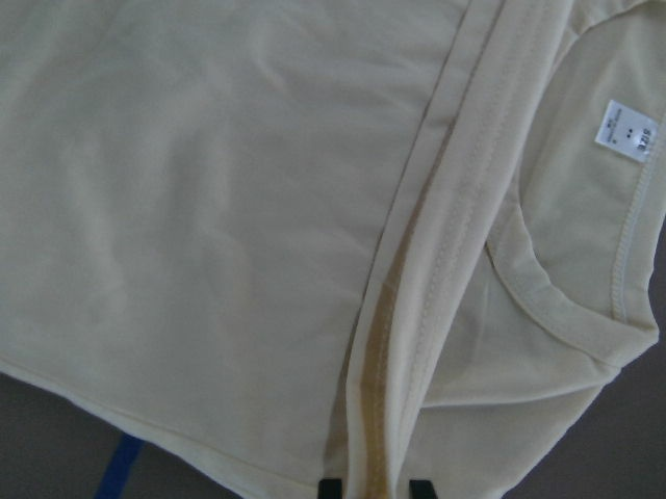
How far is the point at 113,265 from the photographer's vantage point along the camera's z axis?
207mm

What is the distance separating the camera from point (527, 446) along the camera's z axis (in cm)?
20.5

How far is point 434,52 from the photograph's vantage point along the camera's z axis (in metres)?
0.216

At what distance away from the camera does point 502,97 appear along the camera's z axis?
20.7 centimetres

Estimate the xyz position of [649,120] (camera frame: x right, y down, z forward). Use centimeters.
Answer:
(14.1, -5.7, 21.4)

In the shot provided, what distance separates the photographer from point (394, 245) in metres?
0.209

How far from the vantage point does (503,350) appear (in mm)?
207

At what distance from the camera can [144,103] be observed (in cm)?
21.3

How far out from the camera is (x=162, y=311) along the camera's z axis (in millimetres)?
206

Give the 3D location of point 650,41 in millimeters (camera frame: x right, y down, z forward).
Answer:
(142, -93, 214)

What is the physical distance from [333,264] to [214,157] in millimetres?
70

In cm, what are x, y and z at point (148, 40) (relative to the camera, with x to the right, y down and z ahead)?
(-8.4, -9.4, 21.7)

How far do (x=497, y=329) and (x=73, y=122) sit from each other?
207mm

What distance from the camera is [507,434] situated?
0.673 ft

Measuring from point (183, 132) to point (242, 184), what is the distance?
35 mm

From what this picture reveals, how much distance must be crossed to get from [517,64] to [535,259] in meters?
0.084

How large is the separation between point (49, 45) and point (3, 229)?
0.280ft

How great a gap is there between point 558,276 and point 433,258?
0.057m
